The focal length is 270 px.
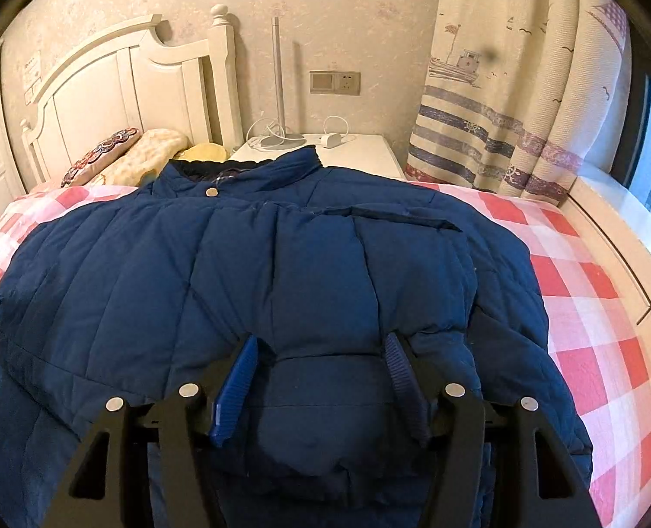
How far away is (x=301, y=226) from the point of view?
0.489 feet

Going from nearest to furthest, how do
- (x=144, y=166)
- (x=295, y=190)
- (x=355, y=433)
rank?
(x=355, y=433) → (x=295, y=190) → (x=144, y=166)

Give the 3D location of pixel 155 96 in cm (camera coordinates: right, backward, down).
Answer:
(-67.0, -74.2, -67.8)

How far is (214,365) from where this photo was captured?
83 mm

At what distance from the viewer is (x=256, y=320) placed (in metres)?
0.116

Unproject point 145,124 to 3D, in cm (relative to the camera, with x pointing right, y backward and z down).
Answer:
(-75.2, -82.2, -60.1)

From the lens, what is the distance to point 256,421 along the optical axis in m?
0.088

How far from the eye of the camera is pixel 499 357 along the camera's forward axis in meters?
0.105

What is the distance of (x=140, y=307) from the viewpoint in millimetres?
113

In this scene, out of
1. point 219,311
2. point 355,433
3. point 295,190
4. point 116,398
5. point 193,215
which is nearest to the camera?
point 116,398

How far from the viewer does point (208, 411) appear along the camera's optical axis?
6.3 centimetres

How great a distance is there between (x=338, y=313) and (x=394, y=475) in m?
0.073

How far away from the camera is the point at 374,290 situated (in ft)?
0.405

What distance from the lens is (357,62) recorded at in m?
0.731

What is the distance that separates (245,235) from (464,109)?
0.659m

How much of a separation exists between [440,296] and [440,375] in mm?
47

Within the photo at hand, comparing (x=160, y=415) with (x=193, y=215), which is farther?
(x=193, y=215)

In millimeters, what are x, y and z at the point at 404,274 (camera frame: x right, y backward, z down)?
(39, -126, 5)

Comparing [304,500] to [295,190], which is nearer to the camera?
[304,500]

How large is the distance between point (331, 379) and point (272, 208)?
0.107 meters

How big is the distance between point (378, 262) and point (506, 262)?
99 millimetres

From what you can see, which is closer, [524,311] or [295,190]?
[524,311]
